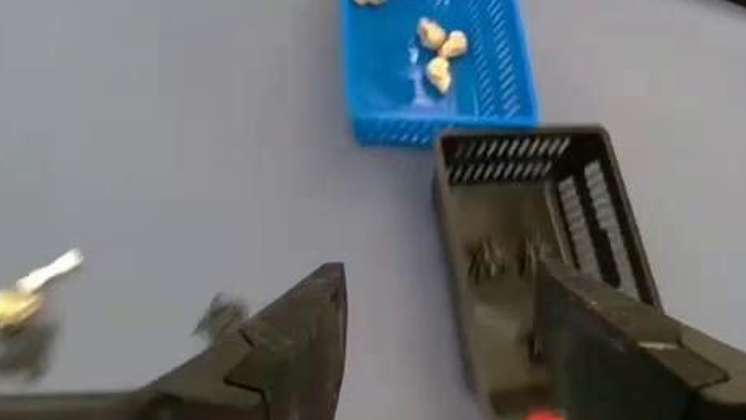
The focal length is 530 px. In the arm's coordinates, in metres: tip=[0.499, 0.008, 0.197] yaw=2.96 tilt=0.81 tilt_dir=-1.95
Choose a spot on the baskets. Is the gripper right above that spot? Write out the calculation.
Baskets: pixel (430, 26)
Going straight down, the gripper lands at: (333, 387)
Gap right in the picture ~ 0.056 m
Gap up in the picture ~ 0.245 m
Picture right, in the arm's axes = (cos(yaw), sin(yaw)) = (cos(2.96), sin(2.96)) = (-0.984, 0.181)
Picture up, in the arm's axes = (-sin(yaw), cos(yaw)) = (-0.181, -0.984)
Move = gap right * picture right + gap up * picture up = 0.056 * (-0.984, 0.181) + 0.245 * (-0.181, -0.984) = (-0.099, -0.231) m
Goal = tip + move = (0.499, 0.008) + (-0.099, -0.231) = (0.400, -0.223) m
Distance to move = sqrt((-0.099)**2 + (-0.231)**2) = 0.251 m
Lined up (within 0.02 m)? 0.251 >= 0.02, so no
